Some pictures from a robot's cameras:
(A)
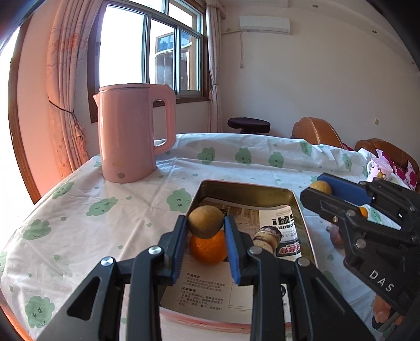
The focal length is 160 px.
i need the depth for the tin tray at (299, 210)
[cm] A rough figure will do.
around 19 centimeters
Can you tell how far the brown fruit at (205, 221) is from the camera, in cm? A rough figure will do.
around 11 centimeters
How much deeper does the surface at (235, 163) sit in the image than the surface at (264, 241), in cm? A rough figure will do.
around 23 centimeters
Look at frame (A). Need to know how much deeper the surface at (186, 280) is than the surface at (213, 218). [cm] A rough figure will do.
around 4 centimeters
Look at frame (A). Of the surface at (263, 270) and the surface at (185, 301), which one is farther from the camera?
the surface at (185, 301)
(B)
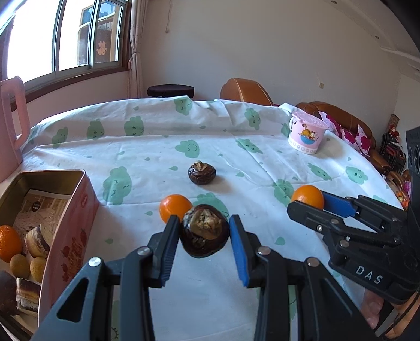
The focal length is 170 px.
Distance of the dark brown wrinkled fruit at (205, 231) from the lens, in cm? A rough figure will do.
around 10 centimeters
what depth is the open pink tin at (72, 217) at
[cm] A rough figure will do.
around 11 centimeters
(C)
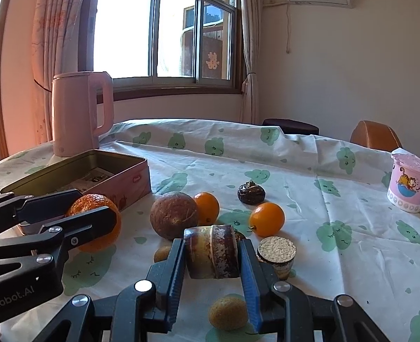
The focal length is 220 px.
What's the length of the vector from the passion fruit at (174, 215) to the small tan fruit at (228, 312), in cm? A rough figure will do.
around 10 centimeters
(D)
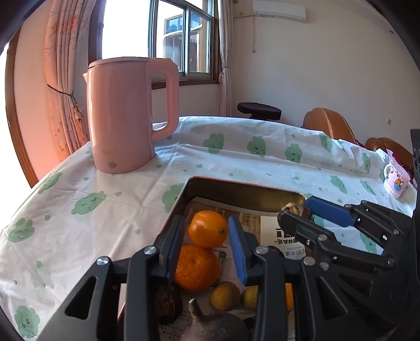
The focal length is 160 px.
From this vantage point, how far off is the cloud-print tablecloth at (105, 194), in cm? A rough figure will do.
around 22 centimeters
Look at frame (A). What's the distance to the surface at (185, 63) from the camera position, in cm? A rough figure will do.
around 169 centimeters
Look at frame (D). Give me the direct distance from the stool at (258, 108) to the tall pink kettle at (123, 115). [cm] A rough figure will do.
around 187 centimeters
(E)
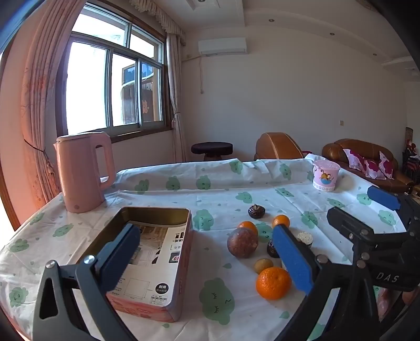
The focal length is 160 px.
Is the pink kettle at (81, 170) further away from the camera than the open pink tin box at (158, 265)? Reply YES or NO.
YES
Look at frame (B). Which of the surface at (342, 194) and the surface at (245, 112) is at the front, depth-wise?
the surface at (342, 194)
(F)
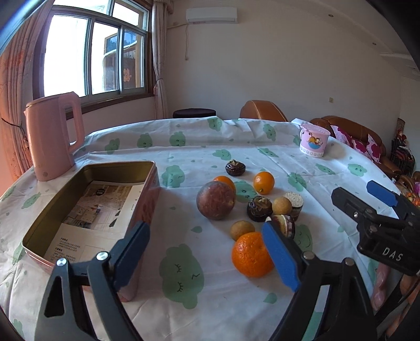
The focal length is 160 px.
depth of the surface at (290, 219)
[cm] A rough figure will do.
around 16 centimeters
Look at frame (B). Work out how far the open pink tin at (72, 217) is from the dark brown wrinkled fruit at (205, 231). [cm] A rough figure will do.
around 12 centimeters
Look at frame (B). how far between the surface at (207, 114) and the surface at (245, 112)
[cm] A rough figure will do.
around 11 centimeters
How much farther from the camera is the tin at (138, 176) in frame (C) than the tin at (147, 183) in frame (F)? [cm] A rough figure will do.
8 centimeters
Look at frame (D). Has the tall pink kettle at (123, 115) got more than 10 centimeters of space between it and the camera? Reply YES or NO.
YES
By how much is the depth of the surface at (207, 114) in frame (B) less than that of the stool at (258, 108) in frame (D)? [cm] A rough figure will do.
139 centimeters
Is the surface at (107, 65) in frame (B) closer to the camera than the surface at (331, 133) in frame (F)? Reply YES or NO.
YES
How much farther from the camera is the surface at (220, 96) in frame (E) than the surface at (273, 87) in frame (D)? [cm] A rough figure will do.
40 centimeters
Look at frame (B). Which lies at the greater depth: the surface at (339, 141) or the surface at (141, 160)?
the surface at (339, 141)
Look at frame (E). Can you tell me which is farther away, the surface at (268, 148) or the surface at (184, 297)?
the surface at (268, 148)
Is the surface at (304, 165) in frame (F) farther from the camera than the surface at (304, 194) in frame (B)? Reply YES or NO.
YES
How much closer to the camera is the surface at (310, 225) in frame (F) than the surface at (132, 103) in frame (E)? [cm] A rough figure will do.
143 centimeters
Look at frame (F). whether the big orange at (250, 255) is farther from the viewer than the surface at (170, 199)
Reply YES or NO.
NO
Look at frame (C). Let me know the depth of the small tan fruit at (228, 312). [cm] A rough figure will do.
around 11 centimeters
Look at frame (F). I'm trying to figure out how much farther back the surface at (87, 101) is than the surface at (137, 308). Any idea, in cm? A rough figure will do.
around 92 centimeters
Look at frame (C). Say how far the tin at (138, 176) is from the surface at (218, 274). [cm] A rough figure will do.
around 21 centimeters
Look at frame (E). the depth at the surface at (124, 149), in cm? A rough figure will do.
around 144 centimeters
